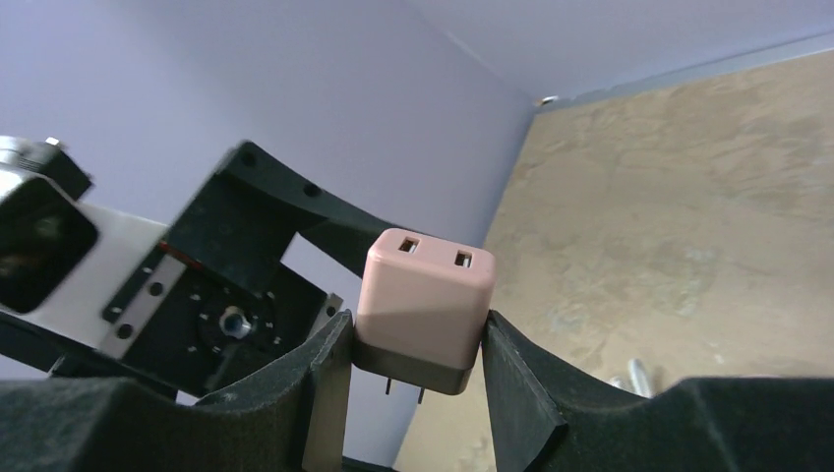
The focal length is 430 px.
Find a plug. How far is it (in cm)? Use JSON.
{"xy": [430, 274], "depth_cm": 12.4}
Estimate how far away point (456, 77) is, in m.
0.737
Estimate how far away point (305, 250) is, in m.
0.654
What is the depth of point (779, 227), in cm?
38.9
